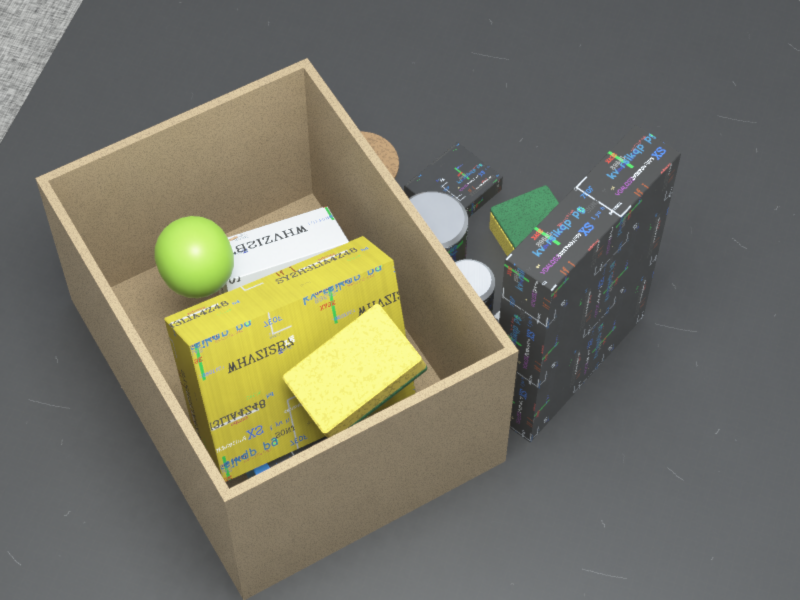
How big is the sponge at x=355, y=372 along its longest side? Use meters. Answer: 0.11
Which is at less depth: the sponge at x=355, y=372 or the box at x=458, y=179? Answer: sponge
Width across the sponge at x=355, y=372, please. Use meters. Answer: 0.08
